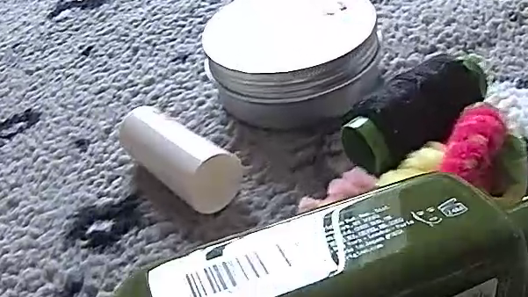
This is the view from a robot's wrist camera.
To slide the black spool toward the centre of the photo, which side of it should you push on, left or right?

Right.

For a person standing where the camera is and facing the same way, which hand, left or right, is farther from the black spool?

Left.

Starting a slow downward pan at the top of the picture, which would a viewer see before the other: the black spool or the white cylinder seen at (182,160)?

The black spool.

